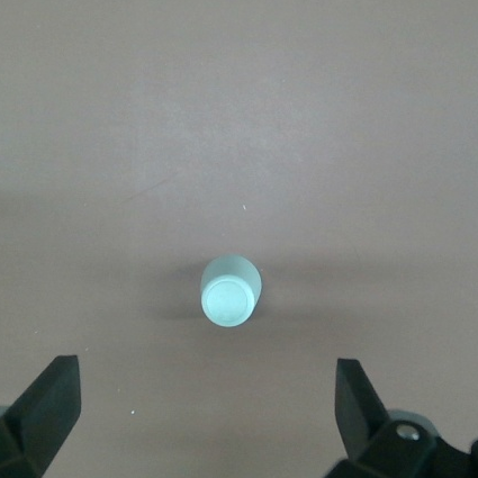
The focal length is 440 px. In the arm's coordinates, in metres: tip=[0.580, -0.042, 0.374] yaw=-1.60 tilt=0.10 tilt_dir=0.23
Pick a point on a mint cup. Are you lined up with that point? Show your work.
Mint cup: pixel (232, 279)
Going straight down, the gripper lands at: (238, 253)
Error right in the picture ≈ -0.004 m
Error up in the picture ≈ -0.018 m
Picture right, in the arm's axes = (cos(yaw), sin(yaw)) = (cos(-1.60), sin(-1.60)) = (-0.029, -1.000)
Picture up, in the arm's axes = (-sin(yaw), cos(yaw)) = (1.000, -0.029)
Move = error right · picture right + error up · picture up = -0.004 · (-0.029, -1.000) + (-0.018) · (1.000, -0.029) = (-0.018, 0.005) m
Goal = tip + move = (0.580, -0.042) + (-0.018, 0.005) = (0.562, -0.037) m
Length of the move = √((-0.018)² + 0.005²) = 0.019 m
Lined up (within 0.02 m)? 0.019 < 0.02, so yes
